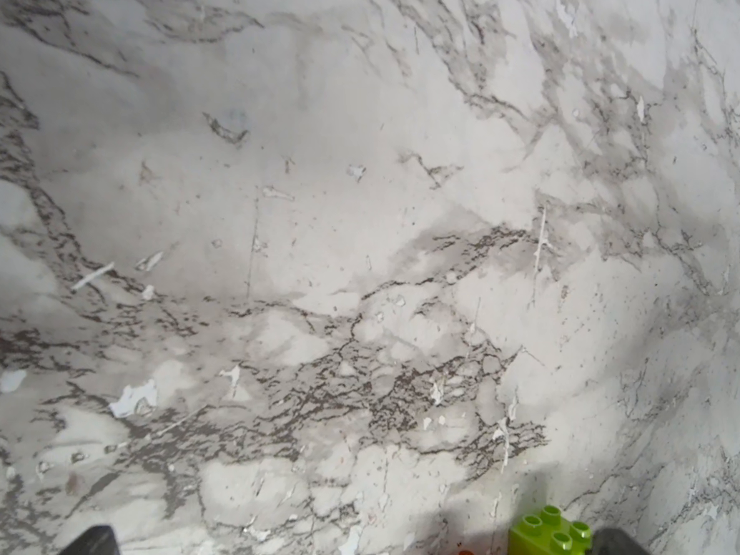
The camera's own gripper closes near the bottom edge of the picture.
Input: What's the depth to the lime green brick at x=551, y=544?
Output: 22.5 cm
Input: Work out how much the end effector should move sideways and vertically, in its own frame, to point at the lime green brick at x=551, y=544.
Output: Right by 9.4 cm, then down by 11.9 cm
